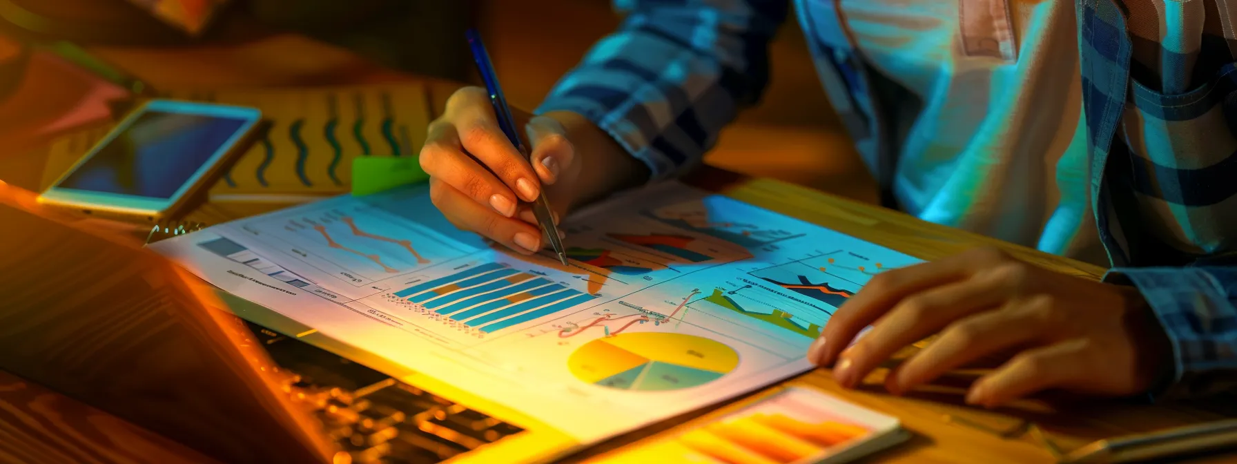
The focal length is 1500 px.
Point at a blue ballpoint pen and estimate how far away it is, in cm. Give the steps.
Pixel: (512, 137)
Edge pixels: (470, 30), (565, 265)
Size in the image = sqrt((565 - 470)^2 + (265 - 30)^2) = 253 px
Real size ≈ 13.9 cm
Depth = focal length * real size / size in the image = 1500 * 13.9 / 253 = 82.4 cm
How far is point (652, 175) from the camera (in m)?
0.89
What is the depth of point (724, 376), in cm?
64.7
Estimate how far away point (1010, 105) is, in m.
0.87
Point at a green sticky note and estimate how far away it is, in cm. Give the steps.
Pixel: (385, 173)
Edge pixels: (353, 177), (428, 175)
Size in the image = sqrt((428 - 353)^2 + (177 - 175)^2) = 75 px
Real size ≈ 4.4 cm
Depth = focal length * real size / size in the image = 1500 * 4.4 / 75 = 88.0 cm
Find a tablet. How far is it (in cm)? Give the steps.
Pixel: (156, 160)
Edge pixels: (45, 201), (260, 112)
Size in the image = sqrt((260 - 45)^2 + (201 - 112)^2) = 233 px
Real size ≈ 13.8 cm
Depth = focal length * real size / size in the image = 1500 * 13.8 / 233 = 88.8 cm
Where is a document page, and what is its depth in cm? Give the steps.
Pixel: (547, 318)
Edge pixels: (157, 250), (912, 262)
Size in the image = sqrt((912 - 157)^2 + (262 - 250)^2) = 755 px
Real size ≈ 36.4 cm
Depth = focal length * real size / size in the image = 1500 * 36.4 / 755 = 72.3 cm
